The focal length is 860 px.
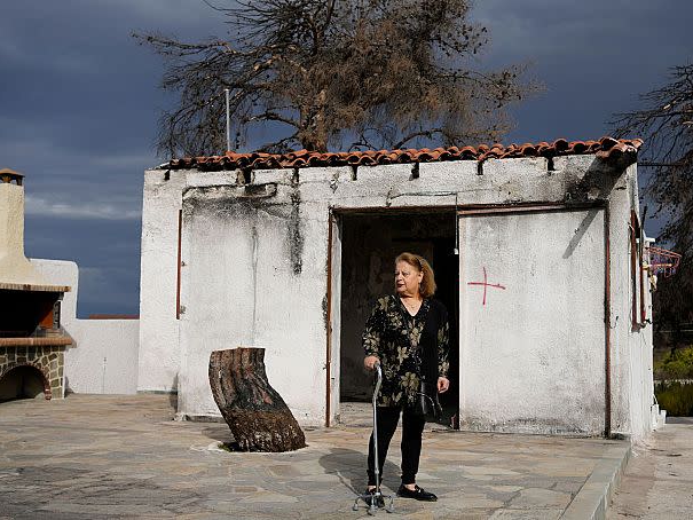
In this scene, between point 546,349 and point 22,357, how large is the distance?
963cm

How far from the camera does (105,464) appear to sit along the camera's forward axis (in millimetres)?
7937

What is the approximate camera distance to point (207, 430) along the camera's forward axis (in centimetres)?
1072

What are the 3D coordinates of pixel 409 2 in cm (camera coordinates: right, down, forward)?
(167, -682, 2274)

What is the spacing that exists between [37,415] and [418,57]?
13901mm

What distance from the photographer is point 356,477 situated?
7223 millimetres

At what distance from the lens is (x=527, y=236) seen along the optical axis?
1044 cm

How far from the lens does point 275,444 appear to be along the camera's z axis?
8637 millimetres

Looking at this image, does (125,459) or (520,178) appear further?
(520,178)

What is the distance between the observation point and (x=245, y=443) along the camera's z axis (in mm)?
8738

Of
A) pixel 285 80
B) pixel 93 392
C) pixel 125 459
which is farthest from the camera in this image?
pixel 285 80

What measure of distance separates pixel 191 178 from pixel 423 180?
3412 mm

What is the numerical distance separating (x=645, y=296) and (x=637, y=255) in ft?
4.66

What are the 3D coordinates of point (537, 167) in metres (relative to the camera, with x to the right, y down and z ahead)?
(2.33, -1.13, 10.39)

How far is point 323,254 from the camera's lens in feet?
37.1

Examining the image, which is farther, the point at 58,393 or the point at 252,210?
the point at 58,393

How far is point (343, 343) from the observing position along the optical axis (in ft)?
51.1

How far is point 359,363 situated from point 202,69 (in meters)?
11.0

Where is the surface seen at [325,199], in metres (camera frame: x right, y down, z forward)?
(-0.27, -0.79, 11.37)

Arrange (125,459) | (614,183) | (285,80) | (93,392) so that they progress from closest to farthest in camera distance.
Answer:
(125,459) → (614,183) → (93,392) → (285,80)

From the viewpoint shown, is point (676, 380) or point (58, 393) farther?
point (676, 380)

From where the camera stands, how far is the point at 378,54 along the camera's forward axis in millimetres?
21767

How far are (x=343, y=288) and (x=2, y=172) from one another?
21.0 ft
